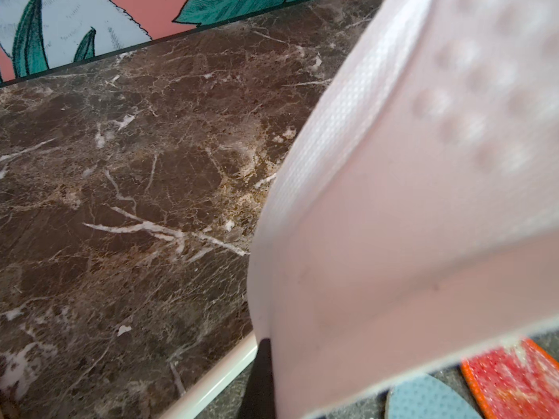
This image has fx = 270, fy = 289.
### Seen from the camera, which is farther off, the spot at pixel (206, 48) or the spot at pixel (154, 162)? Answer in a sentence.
It's the spot at pixel (206, 48).

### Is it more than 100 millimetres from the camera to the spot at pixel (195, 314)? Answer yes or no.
yes

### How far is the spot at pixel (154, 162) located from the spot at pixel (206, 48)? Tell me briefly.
152 millimetres

